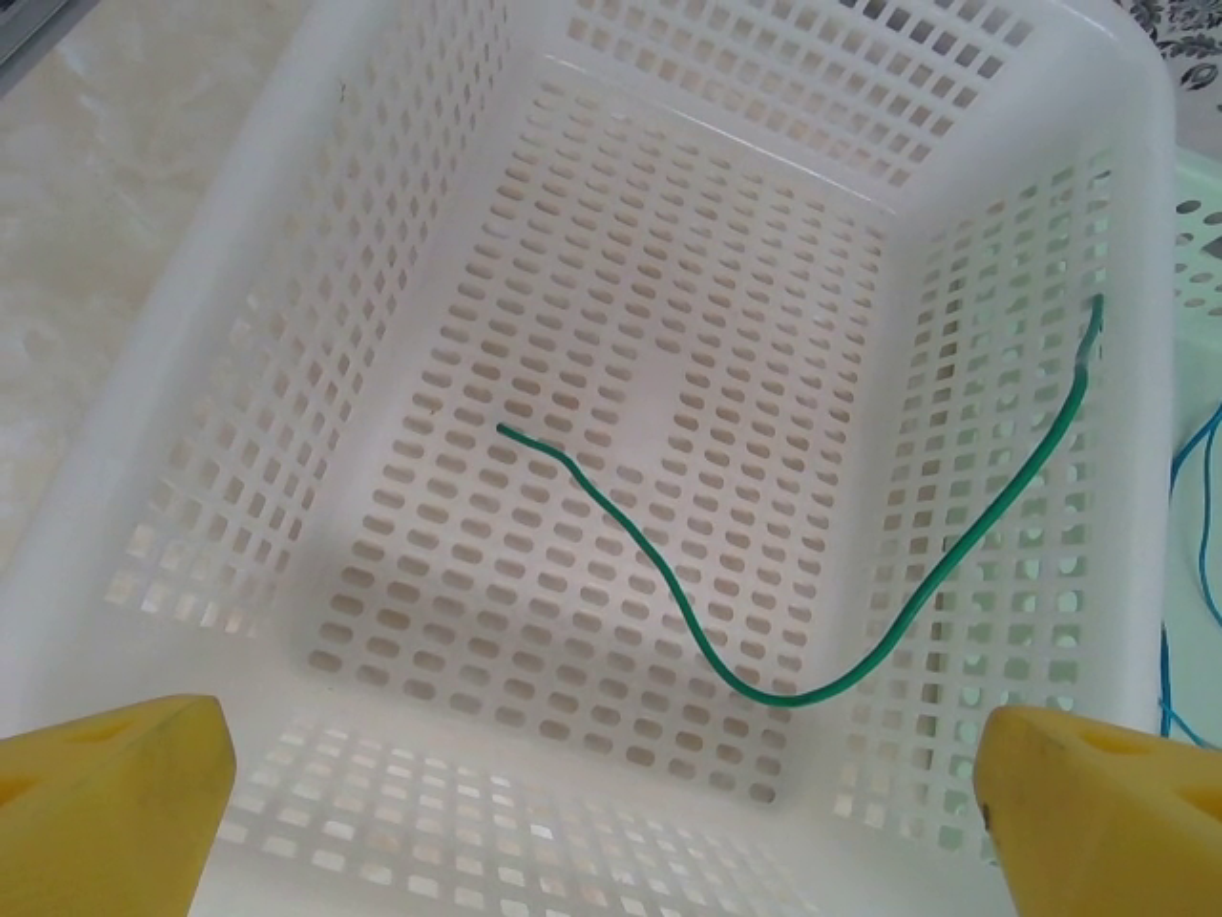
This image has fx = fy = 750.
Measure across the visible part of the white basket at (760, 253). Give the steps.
Physical size ≈ 28.4 cm
Edge pixels: (71, 458), (1167, 458)
Apparent size = 1167 − 71 = 1096 px
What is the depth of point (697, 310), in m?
0.310
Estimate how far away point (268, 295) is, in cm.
19.0
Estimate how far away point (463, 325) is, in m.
0.283
